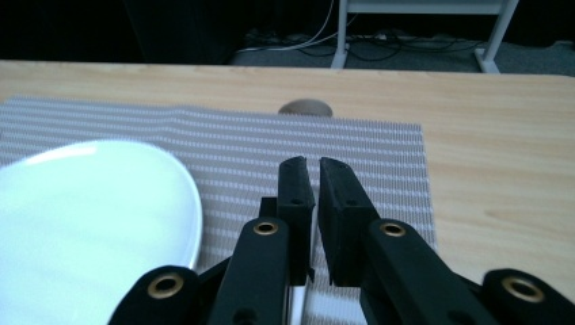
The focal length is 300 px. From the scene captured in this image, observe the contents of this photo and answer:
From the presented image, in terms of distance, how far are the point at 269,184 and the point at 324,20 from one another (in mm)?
1744

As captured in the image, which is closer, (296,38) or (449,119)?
(449,119)

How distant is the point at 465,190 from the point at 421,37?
1.832m

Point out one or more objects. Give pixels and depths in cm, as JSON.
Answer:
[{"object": "striped placemat", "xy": [366, 156], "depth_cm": 22.2}, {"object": "white plate", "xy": [82, 224], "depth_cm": 19.5}]

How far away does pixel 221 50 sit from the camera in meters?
1.557

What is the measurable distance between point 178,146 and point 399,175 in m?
0.177

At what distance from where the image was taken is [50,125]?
29.2cm

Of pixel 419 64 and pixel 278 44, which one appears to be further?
pixel 278 44

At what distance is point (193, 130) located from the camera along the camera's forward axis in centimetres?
26.3

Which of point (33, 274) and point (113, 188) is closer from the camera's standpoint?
point (33, 274)

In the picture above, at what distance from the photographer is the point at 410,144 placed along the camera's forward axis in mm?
227

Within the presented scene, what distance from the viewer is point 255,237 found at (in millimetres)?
66

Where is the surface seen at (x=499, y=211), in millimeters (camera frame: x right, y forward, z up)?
(130, 179, -30)

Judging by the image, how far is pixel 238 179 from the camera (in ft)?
0.711

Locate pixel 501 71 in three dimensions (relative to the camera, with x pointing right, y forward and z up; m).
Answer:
(1.032, 1.410, 0.441)

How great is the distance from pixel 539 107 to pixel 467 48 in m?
1.639

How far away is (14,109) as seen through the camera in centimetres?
32.2

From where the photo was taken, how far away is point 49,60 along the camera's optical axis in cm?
119.6
